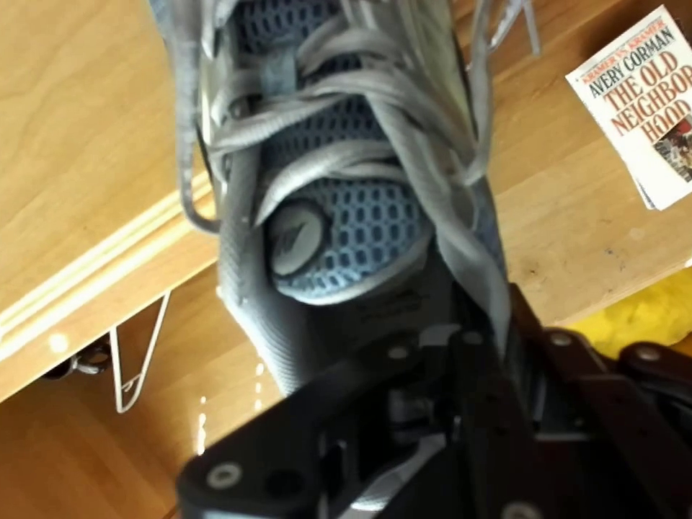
What's the depth to the point at (x=529, y=232)? Tell me briefly.
I'd estimate 24 in.
When you look at this photo, can you tell me which of the two, the dark insole at (x=383, y=318) or the point at (x=664, y=333), is positioned farther away from the camera that took it? Tell me briefly.
The point at (x=664, y=333) lies farther out.
Estimate how far from the lens the point at (x=597, y=38) is. Tell me briefly.
Approximately 22 in.
